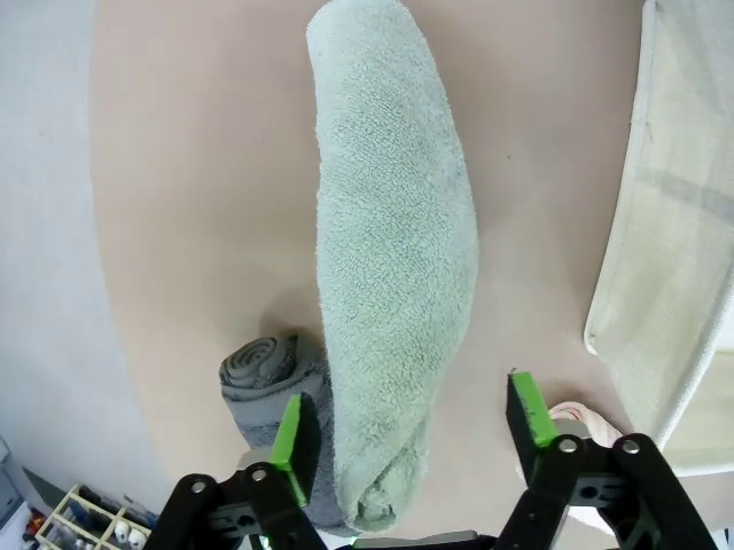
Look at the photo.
What is the Euclidean distance between the dark grey roll seen at [270, 390] and the upright pale green cone towel seen at [390, 252] (cm)? Tell me briefly. They're about 17.7 centimetres apart.
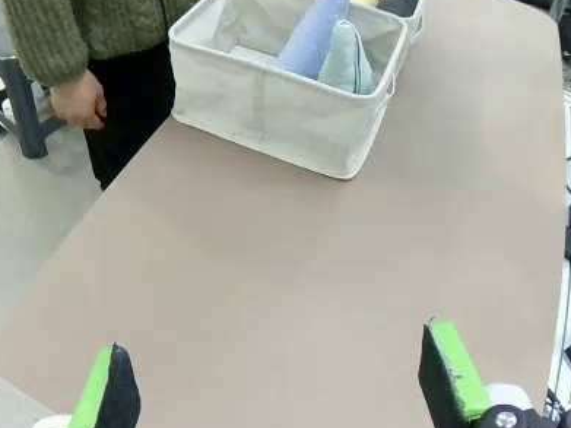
What is the Euclidean distance between the spot at pixel [378, 395] and the pale green cone towel seen at [348, 62] (cm)? Tell me briefly. They're about 37.0 centimetres apart.
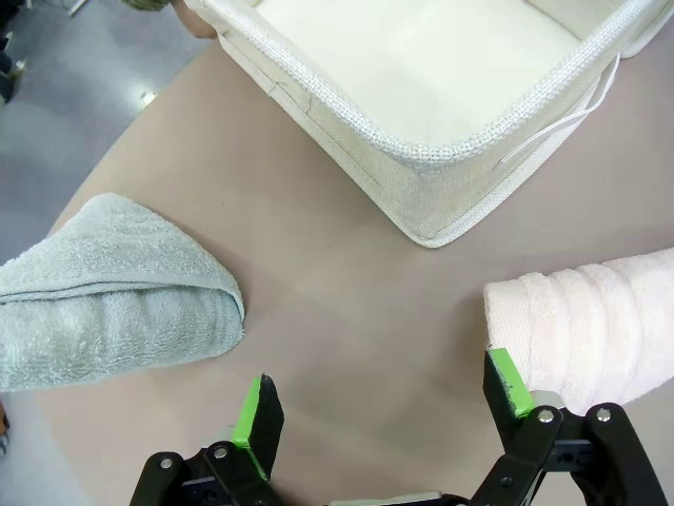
What is the Euclidean distance between the spot at pixel [429, 38] and the pale green cone towel seen at [116, 289] (cm)? Tell me briefly. They're about 26.9 centimetres apart.
